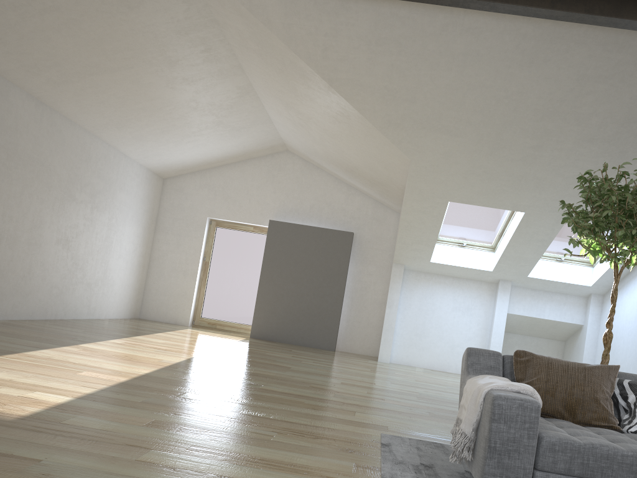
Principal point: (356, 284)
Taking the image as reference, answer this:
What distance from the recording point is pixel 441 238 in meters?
9.28

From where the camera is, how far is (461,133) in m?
6.35

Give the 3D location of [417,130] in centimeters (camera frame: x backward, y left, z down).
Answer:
(-642, -70, -179)

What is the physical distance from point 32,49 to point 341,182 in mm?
5809

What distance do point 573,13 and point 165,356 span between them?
16.4ft

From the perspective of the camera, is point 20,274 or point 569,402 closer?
point 569,402

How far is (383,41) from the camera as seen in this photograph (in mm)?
5356

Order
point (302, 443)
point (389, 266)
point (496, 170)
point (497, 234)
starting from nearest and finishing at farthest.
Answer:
point (302, 443) → point (496, 170) → point (497, 234) → point (389, 266)

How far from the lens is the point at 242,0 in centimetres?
520

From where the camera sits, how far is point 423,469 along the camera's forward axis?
9.71 feet

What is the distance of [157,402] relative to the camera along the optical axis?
360 cm

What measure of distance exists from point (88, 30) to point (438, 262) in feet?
19.5

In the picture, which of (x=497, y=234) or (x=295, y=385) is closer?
(x=295, y=385)

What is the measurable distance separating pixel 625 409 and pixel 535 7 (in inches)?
132

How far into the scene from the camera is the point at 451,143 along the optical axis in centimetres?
653

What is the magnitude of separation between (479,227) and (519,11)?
4447mm

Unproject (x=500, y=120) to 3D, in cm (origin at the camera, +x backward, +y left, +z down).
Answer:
(-606, -158, -180)

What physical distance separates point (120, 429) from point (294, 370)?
3665 millimetres

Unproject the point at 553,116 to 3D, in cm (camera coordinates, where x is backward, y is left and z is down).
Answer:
(-589, -210, -179)

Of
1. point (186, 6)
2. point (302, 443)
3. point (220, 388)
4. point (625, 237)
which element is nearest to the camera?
point (302, 443)

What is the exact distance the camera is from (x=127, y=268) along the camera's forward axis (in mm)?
9894

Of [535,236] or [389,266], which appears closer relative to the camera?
[535,236]

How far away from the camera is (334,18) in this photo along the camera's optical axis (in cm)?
521
